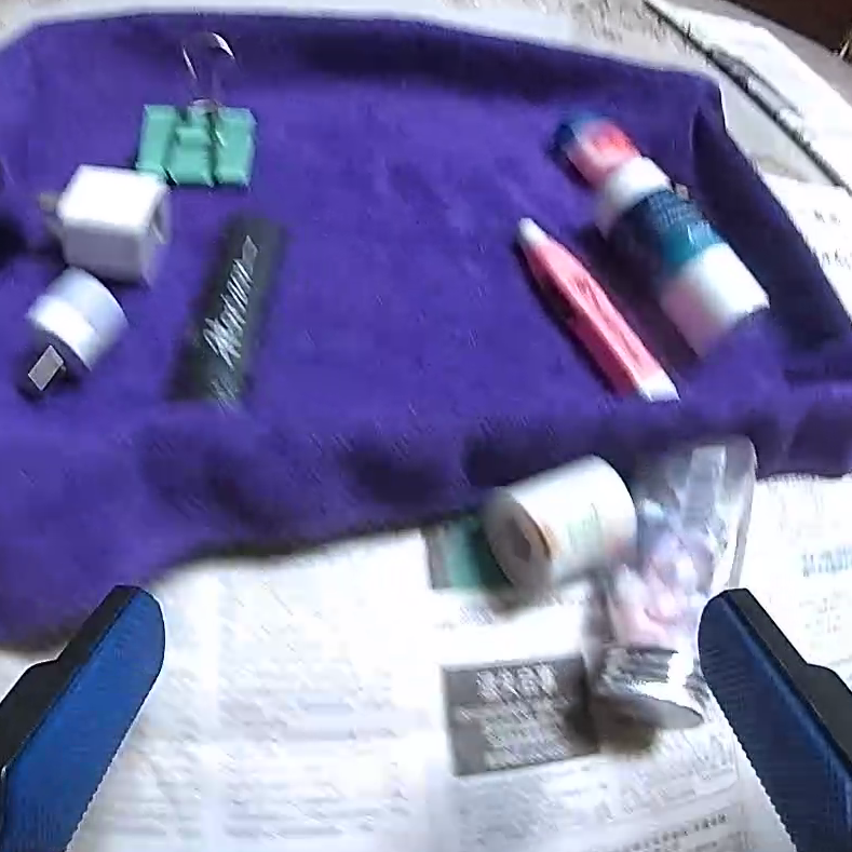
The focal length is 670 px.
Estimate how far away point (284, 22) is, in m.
0.24
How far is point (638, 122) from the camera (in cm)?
30.2
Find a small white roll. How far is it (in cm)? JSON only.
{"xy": [557, 532], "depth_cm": 15.7}
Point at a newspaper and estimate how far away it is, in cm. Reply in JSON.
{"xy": [336, 792], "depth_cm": 13.7}
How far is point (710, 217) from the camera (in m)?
0.29
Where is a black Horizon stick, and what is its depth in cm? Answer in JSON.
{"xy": [230, 327], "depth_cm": 17.8}
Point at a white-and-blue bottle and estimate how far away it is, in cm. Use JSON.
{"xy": [681, 257], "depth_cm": 22.0}
